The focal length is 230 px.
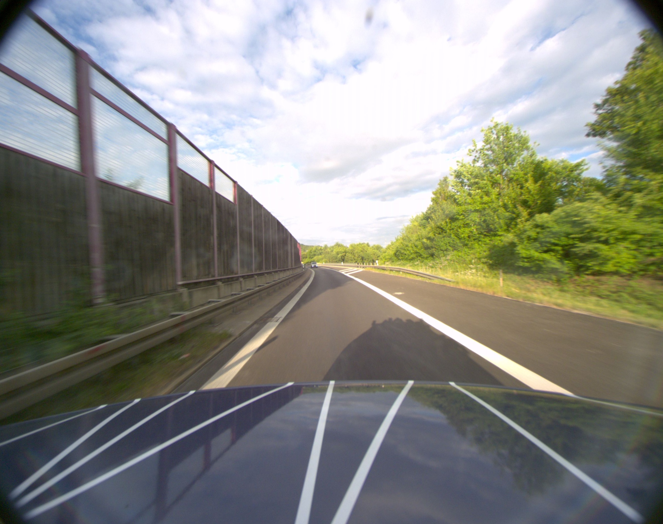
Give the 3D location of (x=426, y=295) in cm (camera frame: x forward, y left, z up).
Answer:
(1026, -410, -136)

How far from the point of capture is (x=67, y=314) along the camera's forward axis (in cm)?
344

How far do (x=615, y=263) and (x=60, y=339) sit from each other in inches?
558

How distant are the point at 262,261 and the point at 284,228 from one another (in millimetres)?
8198

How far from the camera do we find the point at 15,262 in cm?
291

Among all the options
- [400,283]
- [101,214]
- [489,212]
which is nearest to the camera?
[101,214]

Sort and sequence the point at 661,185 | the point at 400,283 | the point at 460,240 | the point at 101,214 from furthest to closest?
1. the point at 460,240
2. the point at 400,283
3. the point at 661,185
4. the point at 101,214

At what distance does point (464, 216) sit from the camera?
66.0ft

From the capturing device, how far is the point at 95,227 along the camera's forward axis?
389 cm

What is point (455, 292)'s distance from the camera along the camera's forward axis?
10739mm

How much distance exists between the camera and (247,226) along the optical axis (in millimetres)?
11046

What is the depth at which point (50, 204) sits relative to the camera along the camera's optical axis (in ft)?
10.9

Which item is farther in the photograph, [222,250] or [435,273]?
[435,273]

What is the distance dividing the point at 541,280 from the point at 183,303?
1392 cm

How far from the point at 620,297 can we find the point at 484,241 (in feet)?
36.7

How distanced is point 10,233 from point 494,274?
1688cm

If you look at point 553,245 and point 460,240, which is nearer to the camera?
point 553,245

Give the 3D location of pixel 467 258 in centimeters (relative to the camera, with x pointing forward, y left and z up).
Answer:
(1729, -999, 45)

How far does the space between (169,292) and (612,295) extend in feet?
43.3

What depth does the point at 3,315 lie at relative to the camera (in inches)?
110

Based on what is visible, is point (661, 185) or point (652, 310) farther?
point (661, 185)

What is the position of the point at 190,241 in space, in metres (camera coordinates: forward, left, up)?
(6.45, 3.95, 0.65)

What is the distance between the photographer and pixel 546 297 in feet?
27.7
